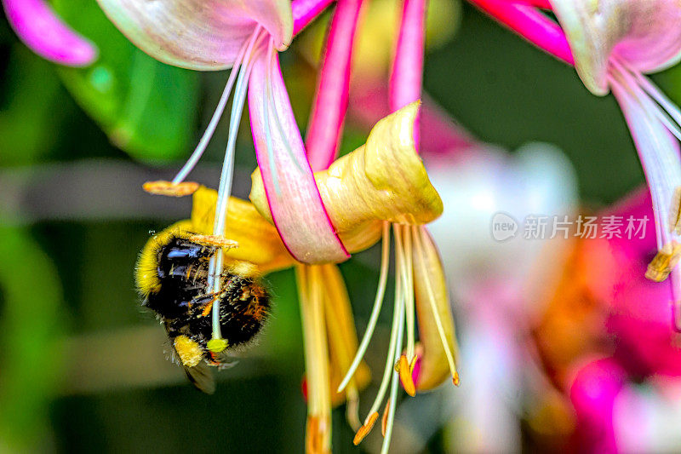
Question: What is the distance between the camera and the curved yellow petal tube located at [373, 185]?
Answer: Somewhere near 8.4 centimetres.

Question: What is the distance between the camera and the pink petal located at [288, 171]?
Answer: Somewhere near 8.6 centimetres.

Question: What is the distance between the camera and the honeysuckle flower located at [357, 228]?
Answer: Somewhere near 9.0 centimetres.

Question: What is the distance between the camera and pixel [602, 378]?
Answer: Somewhere near 12.0 centimetres.

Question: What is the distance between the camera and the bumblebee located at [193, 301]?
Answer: Somewhere near 9.2 centimetres.

